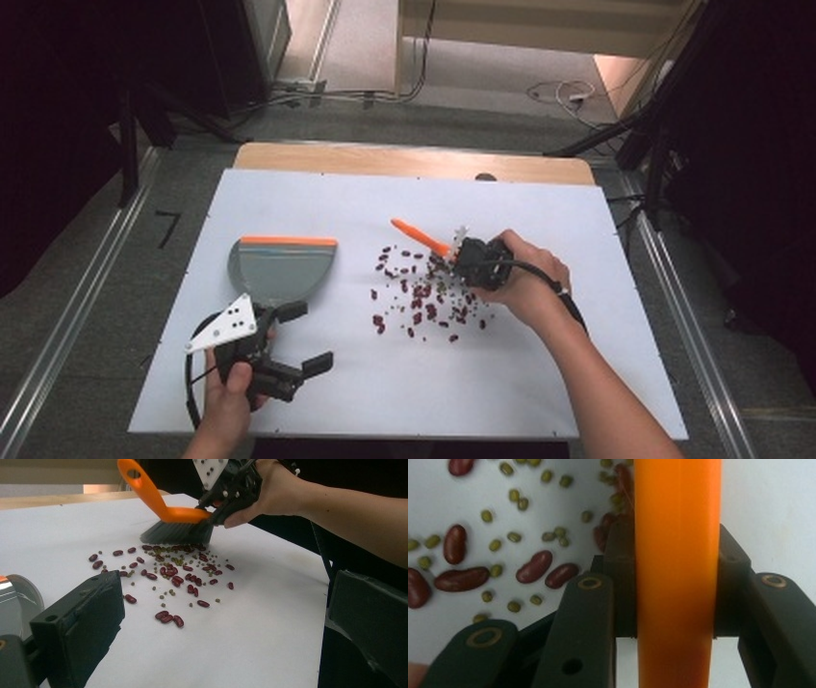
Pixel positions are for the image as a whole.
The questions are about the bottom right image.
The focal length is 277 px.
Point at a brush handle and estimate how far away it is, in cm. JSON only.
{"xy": [678, 487], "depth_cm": 5.8}
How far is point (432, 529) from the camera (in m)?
0.10
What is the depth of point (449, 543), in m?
0.10
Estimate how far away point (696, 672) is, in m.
0.07
